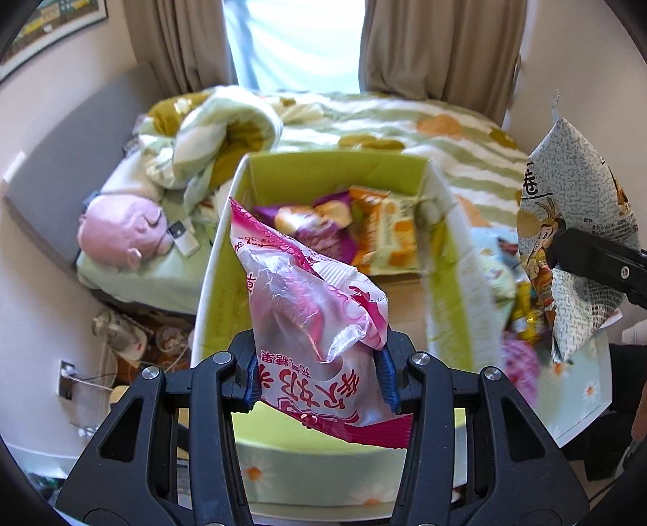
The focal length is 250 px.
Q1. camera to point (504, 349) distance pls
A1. About 218 mm from the camera.

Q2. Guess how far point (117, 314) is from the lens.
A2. Its depth is about 798 mm.

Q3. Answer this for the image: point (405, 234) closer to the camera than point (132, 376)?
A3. yep

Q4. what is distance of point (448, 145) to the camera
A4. Somewhere near 759 mm.

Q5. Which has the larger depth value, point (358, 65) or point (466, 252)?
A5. Point (358, 65) is further.

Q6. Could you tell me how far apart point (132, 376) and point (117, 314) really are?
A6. Roughly 309 mm.

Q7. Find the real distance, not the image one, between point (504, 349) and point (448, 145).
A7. Roughly 767 mm in a straight line.

